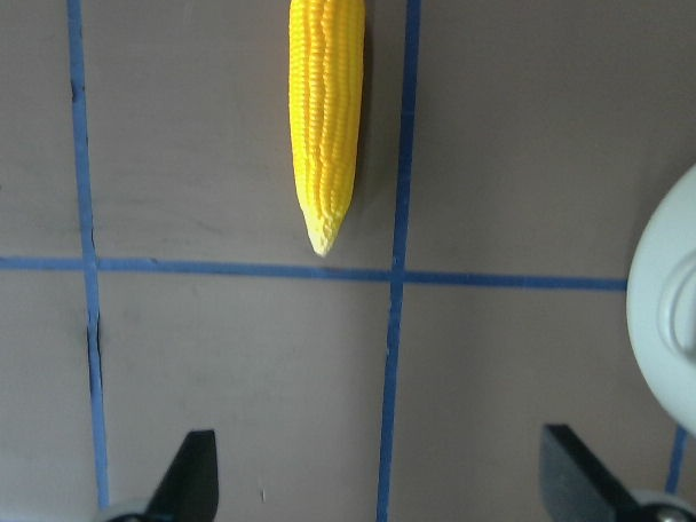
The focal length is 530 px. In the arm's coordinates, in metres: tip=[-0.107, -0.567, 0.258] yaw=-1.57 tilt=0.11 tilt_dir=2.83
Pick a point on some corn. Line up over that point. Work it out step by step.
Corn: pixel (327, 6)
Going straight down, the gripper lands at: (360, 255)
Error right in the picture ≈ -0.020 m
Error up in the picture ≈ 0.167 m
Picture right, in the arm's axes = (cos(yaw), sin(yaw)) = (cos(-1.57), sin(-1.57)) = (0.001, -1.000)
Picture up, in the arm's axes = (-sin(yaw), cos(yaw)) = (1.000, 0.001)
Move = error right × picture right + error up × picture up = -0.020 × (0.001, -1.000) + 0.167 × (1.000, 0.001) = (0.167, 0.020) m
Goal = tip + move = (-0.107, -0.567) + (0.167, 0.020) = (0.060, -0.547) m
Distance to move = √(0.167² + 0.020²) = 0.168 m
Lined up before the move (within 0.02 m)? 0.168 ≥ 0.02, so no
